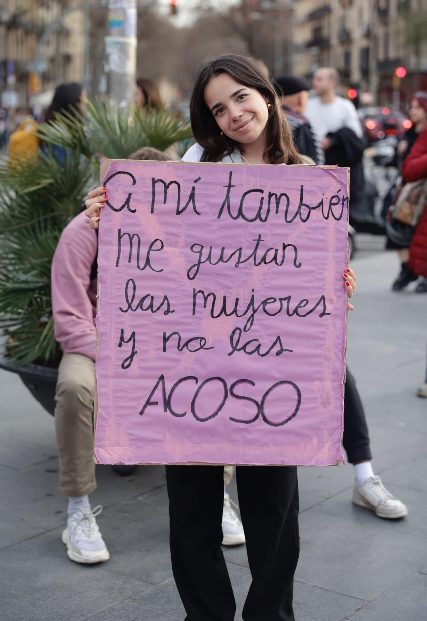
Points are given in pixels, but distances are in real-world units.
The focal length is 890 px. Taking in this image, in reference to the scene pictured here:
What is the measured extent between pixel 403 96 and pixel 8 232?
209 ft

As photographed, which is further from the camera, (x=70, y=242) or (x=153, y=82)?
(x=153, y=82)

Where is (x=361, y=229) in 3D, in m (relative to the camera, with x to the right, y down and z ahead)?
(1.70, -0.93, 10.21)

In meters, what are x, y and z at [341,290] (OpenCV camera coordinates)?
(0.34, -0.05, 2.36)

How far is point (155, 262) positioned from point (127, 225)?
4.8 inches

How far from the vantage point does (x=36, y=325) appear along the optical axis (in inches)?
160

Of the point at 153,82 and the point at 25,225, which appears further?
the point at 153,82

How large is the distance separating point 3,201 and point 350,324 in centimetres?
373

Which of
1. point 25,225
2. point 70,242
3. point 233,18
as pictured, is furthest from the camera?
point 233,18

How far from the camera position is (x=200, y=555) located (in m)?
2.42

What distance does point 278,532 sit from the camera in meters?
2.40

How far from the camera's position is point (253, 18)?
6259 centimetres

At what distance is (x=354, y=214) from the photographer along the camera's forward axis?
965 cm

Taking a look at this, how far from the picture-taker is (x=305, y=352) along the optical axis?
7.75 feet

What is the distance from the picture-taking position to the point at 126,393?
2371 millimetres

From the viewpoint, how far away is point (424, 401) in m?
5.21

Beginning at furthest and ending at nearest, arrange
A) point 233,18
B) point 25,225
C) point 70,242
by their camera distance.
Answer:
point 233,18
point 25,225
point 70,242

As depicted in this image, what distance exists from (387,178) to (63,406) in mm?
14630

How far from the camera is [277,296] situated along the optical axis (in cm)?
236

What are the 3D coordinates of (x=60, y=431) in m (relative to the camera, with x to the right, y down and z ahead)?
(-0.57, 0.45, 3.32)

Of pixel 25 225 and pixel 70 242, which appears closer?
pixel 70 242

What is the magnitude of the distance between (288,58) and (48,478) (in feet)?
253

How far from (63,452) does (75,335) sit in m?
0.46
